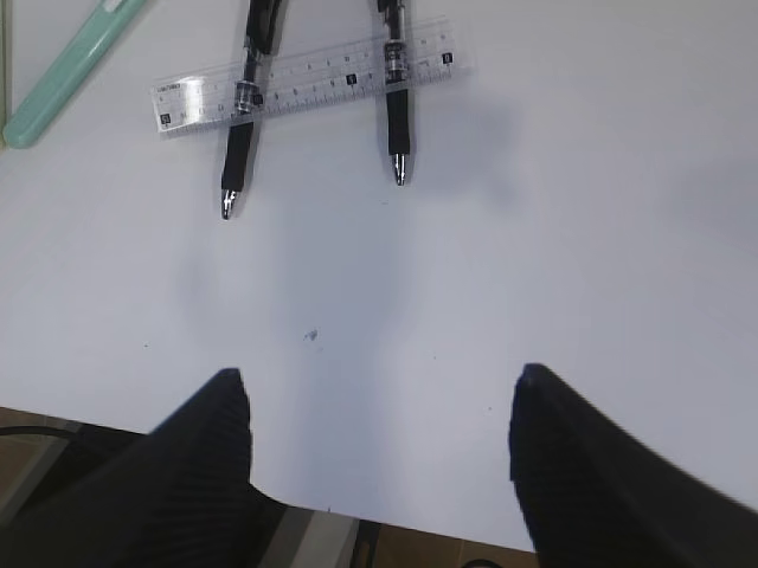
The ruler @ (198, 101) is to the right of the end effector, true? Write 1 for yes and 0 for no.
0

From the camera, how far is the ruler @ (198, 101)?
30.6 cm

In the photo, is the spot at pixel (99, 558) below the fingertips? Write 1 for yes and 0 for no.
1

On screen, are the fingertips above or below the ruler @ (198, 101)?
below

